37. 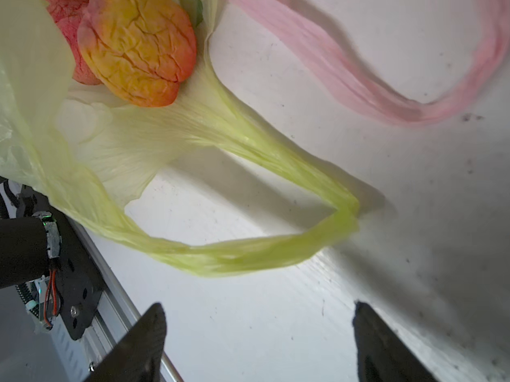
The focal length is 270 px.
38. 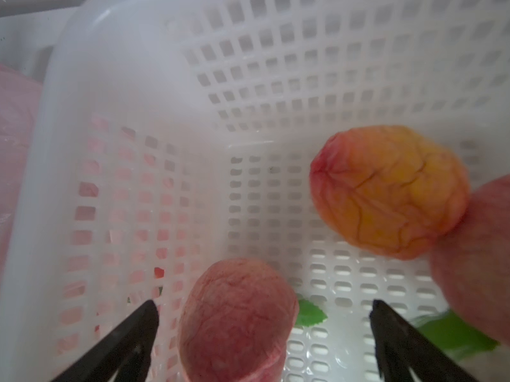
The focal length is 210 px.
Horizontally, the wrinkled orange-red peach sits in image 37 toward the left.
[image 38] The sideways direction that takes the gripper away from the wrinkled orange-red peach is left.
